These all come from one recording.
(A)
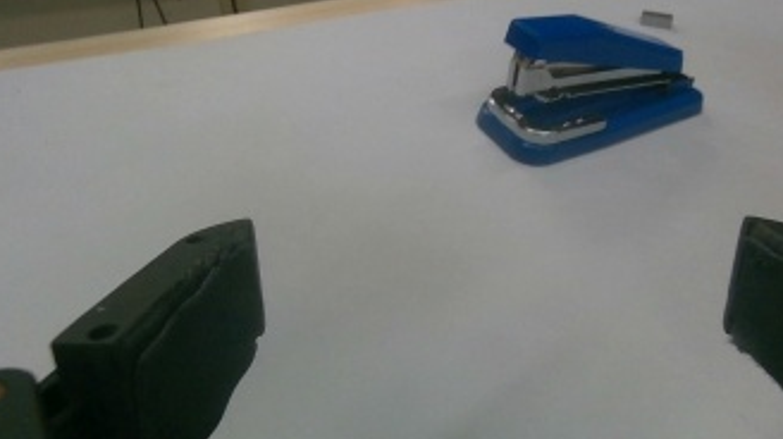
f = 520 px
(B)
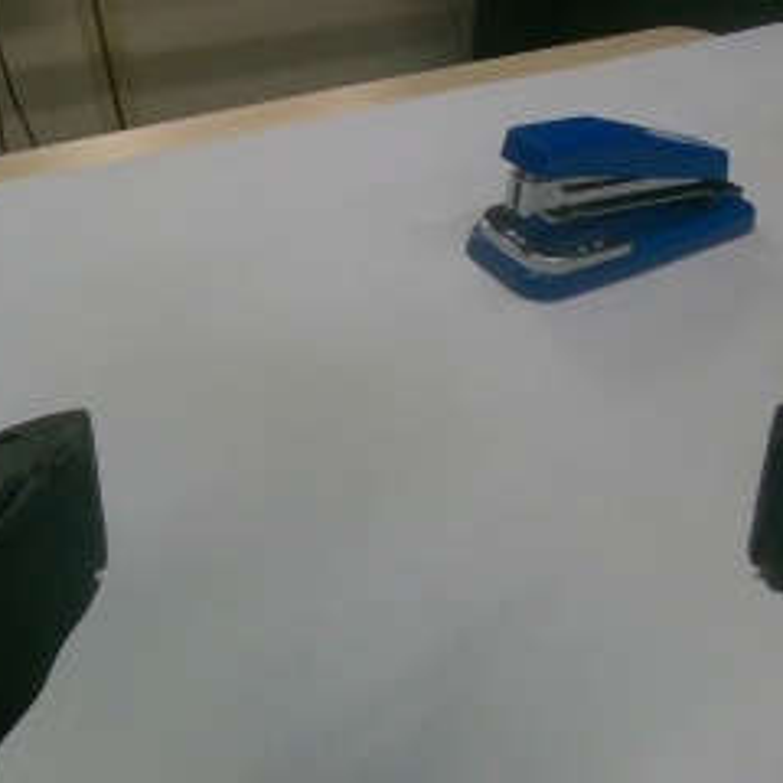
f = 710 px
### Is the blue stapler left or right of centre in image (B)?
right

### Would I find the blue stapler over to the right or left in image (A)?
right

